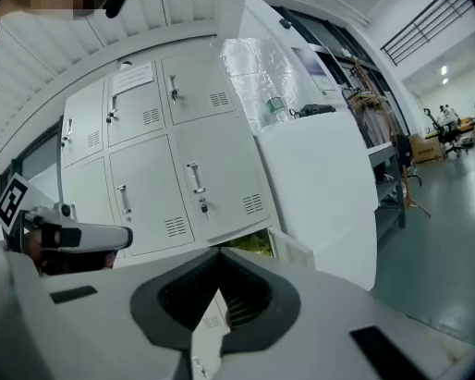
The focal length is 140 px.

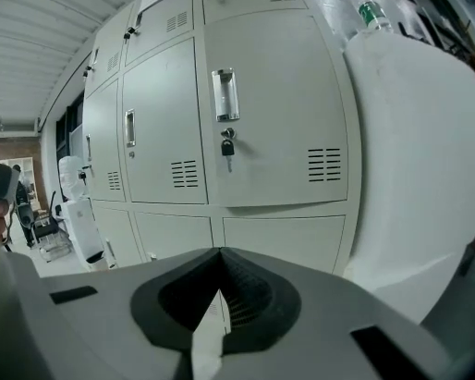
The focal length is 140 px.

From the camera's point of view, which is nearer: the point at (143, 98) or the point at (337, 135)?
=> The point at (337, 135)
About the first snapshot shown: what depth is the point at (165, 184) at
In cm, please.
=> Approximately 46.5cm
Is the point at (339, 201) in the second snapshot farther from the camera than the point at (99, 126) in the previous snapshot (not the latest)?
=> Nope
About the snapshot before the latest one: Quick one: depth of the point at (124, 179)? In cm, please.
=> Approximately 43.4cm
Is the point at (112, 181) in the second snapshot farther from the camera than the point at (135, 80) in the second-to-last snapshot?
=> Nope
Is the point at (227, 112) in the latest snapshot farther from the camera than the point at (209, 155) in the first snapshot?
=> Nope
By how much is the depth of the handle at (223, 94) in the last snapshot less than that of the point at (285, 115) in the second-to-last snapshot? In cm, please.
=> 28.3cm
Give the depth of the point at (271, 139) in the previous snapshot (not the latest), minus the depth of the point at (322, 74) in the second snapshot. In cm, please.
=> 28.9cm
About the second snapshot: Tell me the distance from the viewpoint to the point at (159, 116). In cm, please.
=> Approximately 28.7cm
